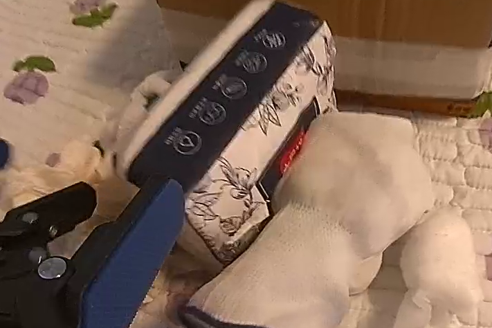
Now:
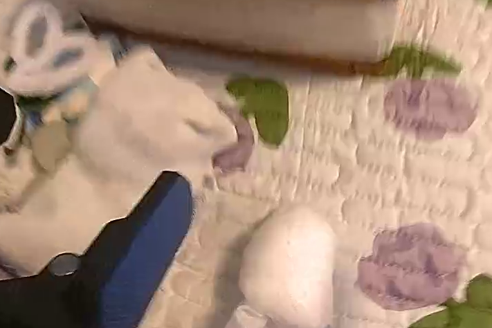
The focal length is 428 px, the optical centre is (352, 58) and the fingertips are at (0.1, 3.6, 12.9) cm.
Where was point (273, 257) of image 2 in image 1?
[437, 245]
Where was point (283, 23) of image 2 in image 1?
[400, 68]
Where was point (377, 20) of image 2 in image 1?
[481, 66]
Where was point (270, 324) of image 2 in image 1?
[432, 309]
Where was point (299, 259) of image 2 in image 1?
[456, 245]
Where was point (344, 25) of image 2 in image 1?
[455, 70]
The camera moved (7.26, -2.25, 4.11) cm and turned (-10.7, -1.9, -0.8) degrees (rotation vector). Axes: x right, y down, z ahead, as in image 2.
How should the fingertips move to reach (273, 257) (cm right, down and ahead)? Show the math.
Match in image 1: (437, 245)
Lens distortion: too large to triangulate
Estimated depth ≈ 14.6 cm
Right of the camera ≈ -3.0 cm
Down from the camera ≈ 7.4 cm
From the fingertips = (right, down, depth) − fingertips = (-3.0, 7.4, 14.6) − (0.1, 3.6, 12.9) = (-3.1, 3.8, 1.7) cm
Is that point where the fingertips would close? no
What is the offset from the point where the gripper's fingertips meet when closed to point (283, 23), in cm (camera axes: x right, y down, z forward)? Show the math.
Match in image 1: (400, 68)
Lens distortion: small
With the camera's turn undone = (400, 68) rotated by (10.7, 1.9, 0.8) degrees = (416, -12)
Parallax in x = 416 − 283 = 133 px
Pixels from centre = 416 − 352 = 64 px
Depth = (focal length × move right − pixels from centre × move ahead) ÷ parallax = (428 × 7.26 − 64 × 4.11) ÷ 133 = (3107.28 − 263.04) ÷ 133 = 2844.24 ÷ 133 = 21.4 cm
Right of the camera = (x − centre x) × depth ÷ focal length = (283 − 352) × 21.4 ÷ 428 = -3.4 cm
Down from the camera = (y − centre y) × depth ÷ focal length = (23 − 58) × 21.4 ÷ 428 = -1.8 cm
From the fingertips = (right, down, depth) − fingertips = (-3.4, -1.8, 21.4) − (0.1, 3.6, 12.9) = (-3.5, -5.4, 8.5) cm
Is that point where the fingertips would close? no
